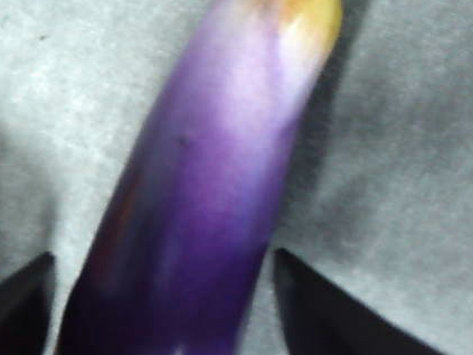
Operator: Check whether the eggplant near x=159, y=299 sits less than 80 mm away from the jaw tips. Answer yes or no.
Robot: yes
